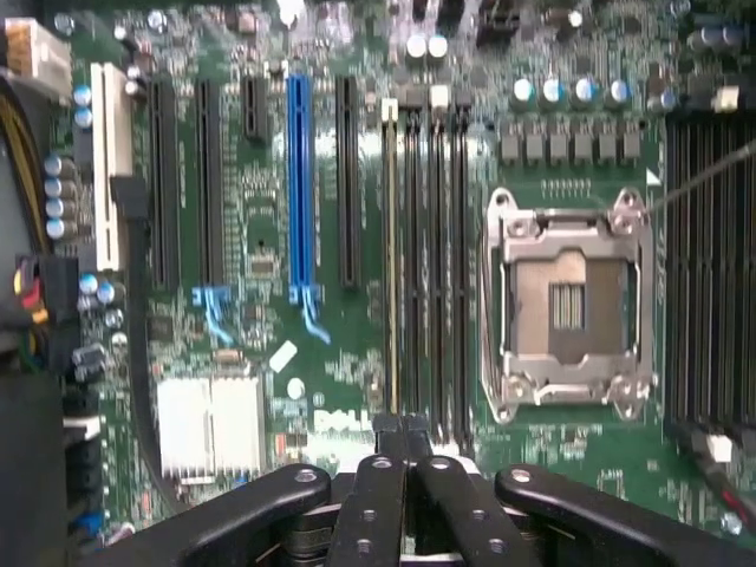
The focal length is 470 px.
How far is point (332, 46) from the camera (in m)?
0.204
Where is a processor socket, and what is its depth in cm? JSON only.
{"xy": [565, 272], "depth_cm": 20.3}
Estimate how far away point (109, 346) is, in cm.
21.1
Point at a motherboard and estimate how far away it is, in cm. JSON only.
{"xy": [399, 215], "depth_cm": 20.4}
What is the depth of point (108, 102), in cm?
19.3
